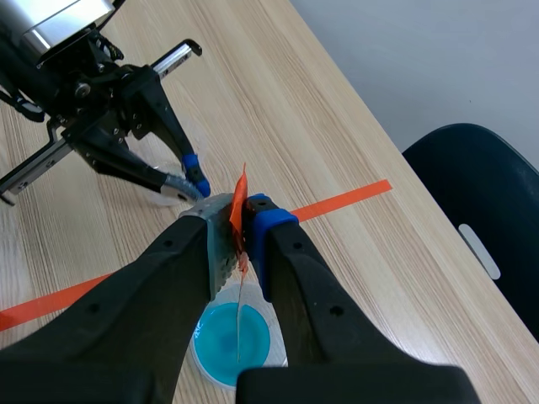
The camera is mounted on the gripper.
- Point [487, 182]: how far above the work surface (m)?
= 0.029
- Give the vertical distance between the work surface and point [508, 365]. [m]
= 0.000
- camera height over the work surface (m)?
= 0.405
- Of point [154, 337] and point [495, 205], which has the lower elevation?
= point [495, 205]
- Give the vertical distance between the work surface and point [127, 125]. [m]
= 0.203
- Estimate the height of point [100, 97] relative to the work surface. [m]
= 0.223
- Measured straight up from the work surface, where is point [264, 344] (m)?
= 0.020
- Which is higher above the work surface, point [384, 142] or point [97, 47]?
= point [97, 47]
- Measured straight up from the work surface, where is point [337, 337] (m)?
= 0.346
